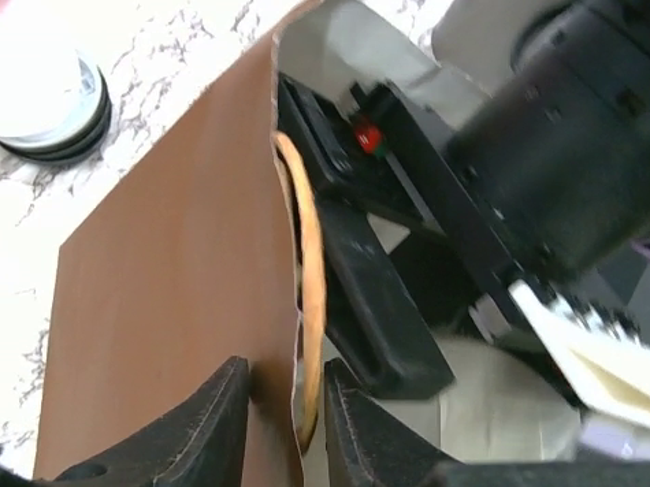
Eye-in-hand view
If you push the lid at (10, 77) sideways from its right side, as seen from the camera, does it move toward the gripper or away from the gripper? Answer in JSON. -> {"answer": "away from the gripper"}
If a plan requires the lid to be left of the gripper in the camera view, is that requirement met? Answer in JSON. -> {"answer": "yes"}
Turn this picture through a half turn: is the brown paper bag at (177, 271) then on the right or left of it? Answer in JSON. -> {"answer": "right"}
